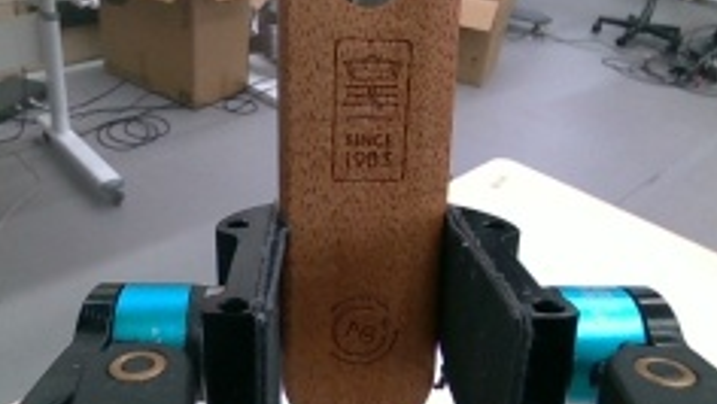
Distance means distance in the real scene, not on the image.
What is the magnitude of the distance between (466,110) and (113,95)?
1.408 metres

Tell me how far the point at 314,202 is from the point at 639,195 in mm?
2470

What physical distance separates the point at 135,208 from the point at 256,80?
1.013m

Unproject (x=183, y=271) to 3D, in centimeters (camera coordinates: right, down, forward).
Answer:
(-44.1, 17.5, 162.2)

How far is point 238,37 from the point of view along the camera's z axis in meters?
2.490

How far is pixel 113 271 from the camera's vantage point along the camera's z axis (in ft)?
5.190

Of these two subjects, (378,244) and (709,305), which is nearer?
(378,244)

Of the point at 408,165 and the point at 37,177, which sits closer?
the point at 408,165

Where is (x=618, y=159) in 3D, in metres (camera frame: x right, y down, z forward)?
(0.972, -0.158, 2.596)

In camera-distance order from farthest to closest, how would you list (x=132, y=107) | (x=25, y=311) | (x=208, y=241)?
(x=132, y=107), (x=208, y=241), (x=25, y=311)

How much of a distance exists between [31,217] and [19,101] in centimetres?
70.4

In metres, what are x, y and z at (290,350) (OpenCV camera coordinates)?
(-0.010, 0.021, 0.092)

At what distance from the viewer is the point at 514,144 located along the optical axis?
258.6 cm

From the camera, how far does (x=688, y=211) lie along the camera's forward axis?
2306 millimetres

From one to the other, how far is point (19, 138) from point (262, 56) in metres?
1.070

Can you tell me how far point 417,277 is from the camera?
0.093 m

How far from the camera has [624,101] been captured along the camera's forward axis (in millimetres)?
3135

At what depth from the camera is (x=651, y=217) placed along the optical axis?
2234 millimetres

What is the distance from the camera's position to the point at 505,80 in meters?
3.176

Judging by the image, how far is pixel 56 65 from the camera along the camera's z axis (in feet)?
6.173

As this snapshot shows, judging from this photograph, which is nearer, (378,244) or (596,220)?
(378,244)

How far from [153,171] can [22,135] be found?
491 millimetres

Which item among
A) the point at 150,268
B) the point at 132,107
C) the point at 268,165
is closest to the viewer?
the point at 150,268
